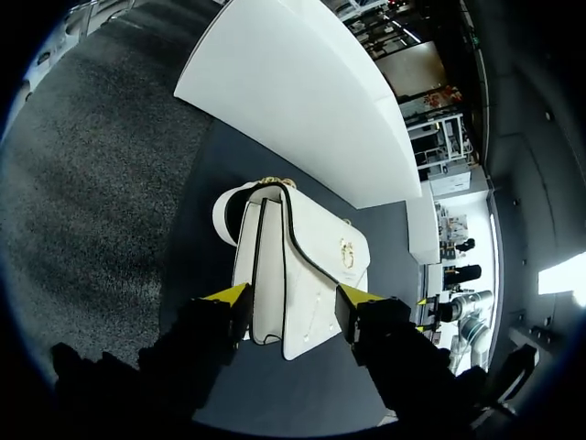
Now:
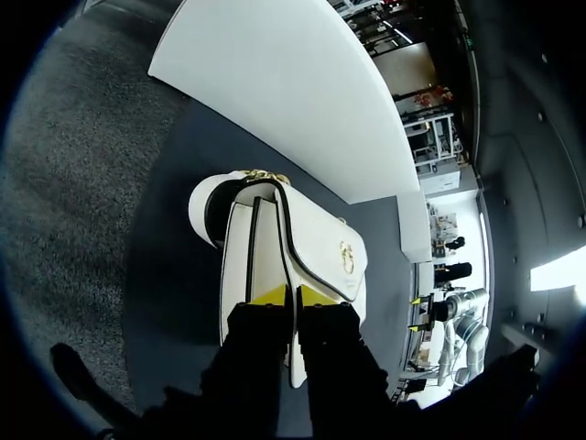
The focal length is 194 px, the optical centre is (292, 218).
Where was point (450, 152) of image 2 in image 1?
[461, 153]
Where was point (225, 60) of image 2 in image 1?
[246, 87]
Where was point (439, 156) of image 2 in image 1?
[450, 157]
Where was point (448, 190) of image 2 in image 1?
[458, 191]
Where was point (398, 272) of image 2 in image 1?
[406, 273]
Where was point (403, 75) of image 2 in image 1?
[412, 75]
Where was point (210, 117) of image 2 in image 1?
[232, 135]
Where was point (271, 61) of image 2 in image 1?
[286, 90]
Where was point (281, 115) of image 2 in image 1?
[295, 134]
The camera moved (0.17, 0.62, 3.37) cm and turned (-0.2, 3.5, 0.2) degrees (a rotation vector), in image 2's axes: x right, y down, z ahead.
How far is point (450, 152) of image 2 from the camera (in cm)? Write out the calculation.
In image 1: (461, 153)
Lens distortion: too large to triangulate
Estimated depth ≈ 272.5 cm
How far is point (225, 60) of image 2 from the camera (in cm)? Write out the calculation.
In image 1: (246, 87)
Lens distortion: too large to triangulate
Estimated depth ≈ 11.2 cm
